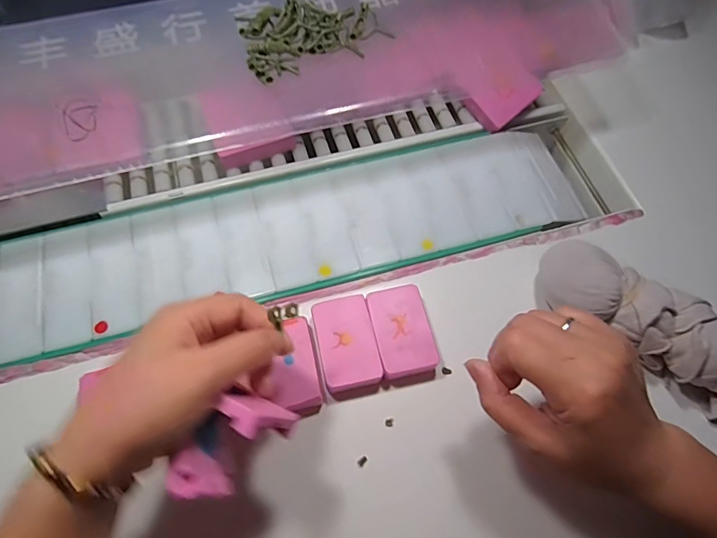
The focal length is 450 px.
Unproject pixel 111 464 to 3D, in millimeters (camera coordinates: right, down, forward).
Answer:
(-111, 87, 198)

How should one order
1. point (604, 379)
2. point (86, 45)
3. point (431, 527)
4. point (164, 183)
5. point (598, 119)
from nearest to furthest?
point (604, 379), point (431, 527), point (86, 45), point (164, 183), point (598, 119)

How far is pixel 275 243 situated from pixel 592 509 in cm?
32.1

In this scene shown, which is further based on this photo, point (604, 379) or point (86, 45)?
point (86, 45)

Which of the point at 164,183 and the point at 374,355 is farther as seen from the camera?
the point at 164,183

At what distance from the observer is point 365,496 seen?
0.326m

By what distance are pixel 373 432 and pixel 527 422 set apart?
0.422ft

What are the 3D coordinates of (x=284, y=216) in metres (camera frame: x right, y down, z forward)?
(-0.070, -0.049, 0.415)

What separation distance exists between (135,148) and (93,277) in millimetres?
145

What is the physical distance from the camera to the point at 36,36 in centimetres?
37.8

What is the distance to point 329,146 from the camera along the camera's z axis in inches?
18.53

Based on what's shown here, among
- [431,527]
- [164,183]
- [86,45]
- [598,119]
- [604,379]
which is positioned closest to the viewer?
[604,379]

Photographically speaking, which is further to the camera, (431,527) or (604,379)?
(431,527)

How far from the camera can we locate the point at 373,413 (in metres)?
0.348

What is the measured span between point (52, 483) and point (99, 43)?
1.138ft

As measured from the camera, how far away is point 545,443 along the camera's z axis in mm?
247

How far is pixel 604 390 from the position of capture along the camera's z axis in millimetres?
227

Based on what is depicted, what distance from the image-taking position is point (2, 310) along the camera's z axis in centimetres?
36.9

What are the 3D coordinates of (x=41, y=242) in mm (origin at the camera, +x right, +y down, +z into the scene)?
(-287, -24, 400)

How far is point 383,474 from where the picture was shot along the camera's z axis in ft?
1.092

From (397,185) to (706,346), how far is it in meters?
0.275

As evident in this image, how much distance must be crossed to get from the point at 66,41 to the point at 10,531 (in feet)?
1.209

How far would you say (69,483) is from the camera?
192mm
